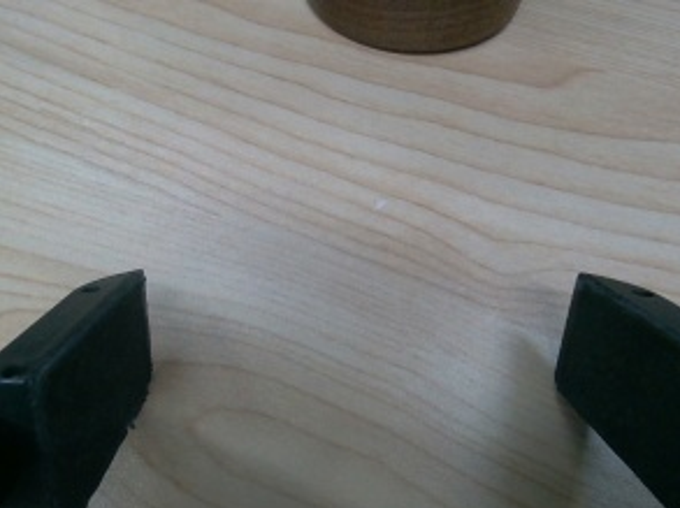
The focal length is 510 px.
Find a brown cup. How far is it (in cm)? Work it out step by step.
Pixel: (400, 26)
Opposite edges: (330, 26), (504, 26)
Size in pixels = 504 - 330 = 174 px
Actual size: about 4.9 cm
Distance from the camera = focal length * actual size / size in pixels = 510 * 4.9 / 174 = 14.4 cm
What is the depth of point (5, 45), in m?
0.15
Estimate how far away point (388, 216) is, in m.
0.12
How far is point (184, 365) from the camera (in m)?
0.10
